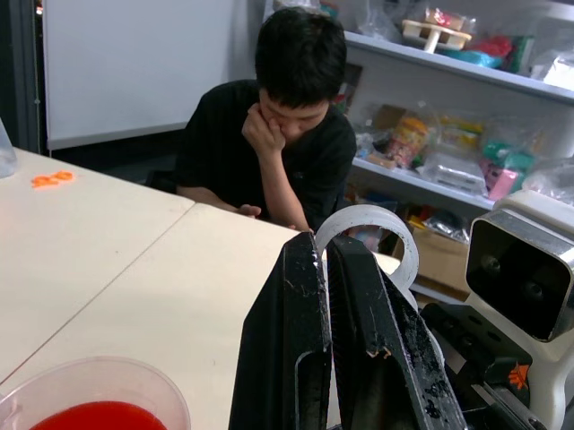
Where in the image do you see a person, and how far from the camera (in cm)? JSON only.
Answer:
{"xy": [296, 134], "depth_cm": 80.5}

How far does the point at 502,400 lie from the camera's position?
13.0cm

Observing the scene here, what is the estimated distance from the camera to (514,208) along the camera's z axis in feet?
0.45

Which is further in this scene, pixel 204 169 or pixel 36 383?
pixel 204 169

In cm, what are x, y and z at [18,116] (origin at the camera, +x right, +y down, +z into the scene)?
(-65.4, -25.6, 85.6)

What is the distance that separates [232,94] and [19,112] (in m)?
0.52

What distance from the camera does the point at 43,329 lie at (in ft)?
1.10

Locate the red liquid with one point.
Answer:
(101, 417)

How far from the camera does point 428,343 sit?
0.07m

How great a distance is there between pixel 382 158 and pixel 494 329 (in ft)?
5.07

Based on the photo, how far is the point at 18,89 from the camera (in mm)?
835

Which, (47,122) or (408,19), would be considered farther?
(408,19)

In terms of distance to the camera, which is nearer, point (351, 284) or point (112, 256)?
point (351, 284)

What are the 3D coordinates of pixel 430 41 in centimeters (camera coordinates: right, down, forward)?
(56.3, -68.8, 133.8)

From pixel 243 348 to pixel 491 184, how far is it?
65.51 inches

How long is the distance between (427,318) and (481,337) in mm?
23

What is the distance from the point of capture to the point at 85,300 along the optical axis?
0.38m

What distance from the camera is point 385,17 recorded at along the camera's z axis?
1.44 metres

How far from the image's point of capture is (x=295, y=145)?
86.1cm
